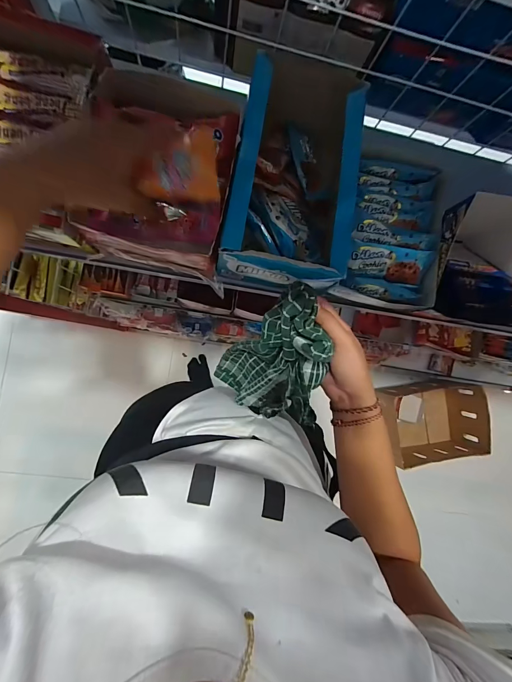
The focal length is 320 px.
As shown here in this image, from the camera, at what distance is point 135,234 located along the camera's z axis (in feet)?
1.234

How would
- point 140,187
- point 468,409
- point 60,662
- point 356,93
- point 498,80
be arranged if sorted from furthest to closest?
point 468,409
point 498,80
point 356,93
point 140,187
point 60,662

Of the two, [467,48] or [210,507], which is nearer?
[210,507]

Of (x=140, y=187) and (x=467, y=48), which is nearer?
(x=140, y=187)

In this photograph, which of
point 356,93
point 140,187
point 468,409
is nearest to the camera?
point 140,187

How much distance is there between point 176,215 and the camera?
367mm

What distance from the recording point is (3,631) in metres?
0.141

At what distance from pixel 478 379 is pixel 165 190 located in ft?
4.658

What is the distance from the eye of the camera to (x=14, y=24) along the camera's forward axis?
0.336 metres

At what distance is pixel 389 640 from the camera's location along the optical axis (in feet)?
0.605

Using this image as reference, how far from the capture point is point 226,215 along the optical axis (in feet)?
1.111

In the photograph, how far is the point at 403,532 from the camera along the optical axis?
1.142ft

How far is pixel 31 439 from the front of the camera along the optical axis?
1267mm

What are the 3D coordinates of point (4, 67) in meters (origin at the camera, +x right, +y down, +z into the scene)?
(-0.277, -0.302, 0.348)

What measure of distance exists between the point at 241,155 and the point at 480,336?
82.6cm

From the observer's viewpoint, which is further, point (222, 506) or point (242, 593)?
point (222, 506)

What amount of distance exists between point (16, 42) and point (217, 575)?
1.805 ft

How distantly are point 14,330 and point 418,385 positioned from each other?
5.401 feet

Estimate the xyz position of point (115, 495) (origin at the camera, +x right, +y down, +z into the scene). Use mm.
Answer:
(-94, 103, 210)

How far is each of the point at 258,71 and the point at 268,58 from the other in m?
0.018

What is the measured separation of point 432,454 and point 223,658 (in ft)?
4.408

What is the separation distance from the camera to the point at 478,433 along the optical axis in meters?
1.278

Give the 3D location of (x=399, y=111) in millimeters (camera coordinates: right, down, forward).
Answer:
(214, -344, 472)
